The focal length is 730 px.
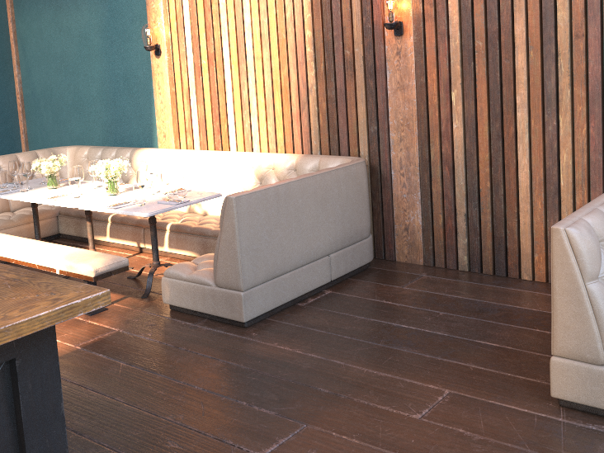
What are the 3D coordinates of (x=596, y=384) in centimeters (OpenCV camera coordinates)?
(130, 69, 338)

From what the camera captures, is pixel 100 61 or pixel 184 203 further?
pixel 100 61

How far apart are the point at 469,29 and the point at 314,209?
1691 mm

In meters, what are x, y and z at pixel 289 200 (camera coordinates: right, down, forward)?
(-0.09, -0.18, 4.92)

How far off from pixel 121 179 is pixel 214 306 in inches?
123

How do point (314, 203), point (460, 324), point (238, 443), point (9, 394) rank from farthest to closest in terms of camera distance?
1. point (314, 203)
2. point (460, 324)
3. point (238, 443)
4. point (9, 394)

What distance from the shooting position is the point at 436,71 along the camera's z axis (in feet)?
17.6

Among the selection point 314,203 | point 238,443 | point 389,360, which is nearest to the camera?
point 238,443

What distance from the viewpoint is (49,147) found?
28.6ft

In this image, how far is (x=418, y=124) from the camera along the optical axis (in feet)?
18.2

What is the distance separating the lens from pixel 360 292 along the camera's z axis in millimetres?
5276

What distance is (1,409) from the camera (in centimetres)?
225

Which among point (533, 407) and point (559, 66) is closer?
point (533, 407)

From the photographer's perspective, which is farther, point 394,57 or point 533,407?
point 394,57

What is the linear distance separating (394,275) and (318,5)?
225cm

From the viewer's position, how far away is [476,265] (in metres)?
5.54

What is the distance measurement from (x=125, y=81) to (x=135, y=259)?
220 cm

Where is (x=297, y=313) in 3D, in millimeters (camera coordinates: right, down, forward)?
(-33, 569, 4940)

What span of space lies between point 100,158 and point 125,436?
479cm

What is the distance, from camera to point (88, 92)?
8036 mm

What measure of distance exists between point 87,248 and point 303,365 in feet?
11.6

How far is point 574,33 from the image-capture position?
4722 millimetres

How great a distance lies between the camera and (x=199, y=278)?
4.85m
